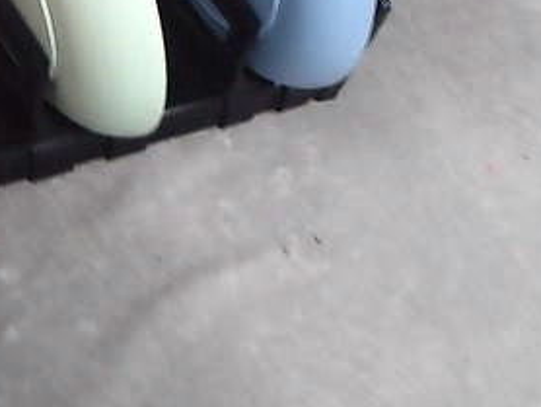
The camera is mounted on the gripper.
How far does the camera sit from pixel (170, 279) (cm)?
44.5
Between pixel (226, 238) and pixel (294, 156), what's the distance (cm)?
8.4
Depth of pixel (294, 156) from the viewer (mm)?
532
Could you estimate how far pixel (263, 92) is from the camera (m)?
0.525
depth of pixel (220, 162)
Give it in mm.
507
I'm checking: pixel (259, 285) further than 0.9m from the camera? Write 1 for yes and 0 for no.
0
